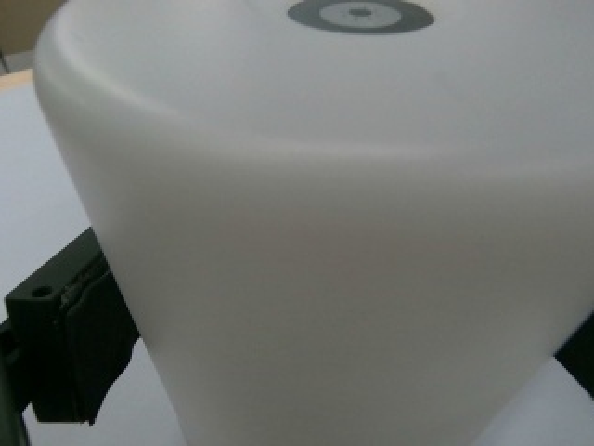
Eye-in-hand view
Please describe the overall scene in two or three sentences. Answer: A smooth, whitish, tapered object with a rounded upper edge fills most of the view. Black gripper parts are visible on its left and right sides. A pale surface lies beneath, and a small brownish area appears in the upper left corner.
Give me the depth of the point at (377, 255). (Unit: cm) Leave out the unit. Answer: 4.8
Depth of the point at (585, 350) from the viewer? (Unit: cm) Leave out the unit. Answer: 7.8
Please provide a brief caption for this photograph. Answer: Pale tapered object between black gripper fingers
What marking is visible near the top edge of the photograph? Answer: Concentric grey rings with a dark centre
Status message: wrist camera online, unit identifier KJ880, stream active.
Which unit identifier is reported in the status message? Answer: The reported unit identifier is KJ880.
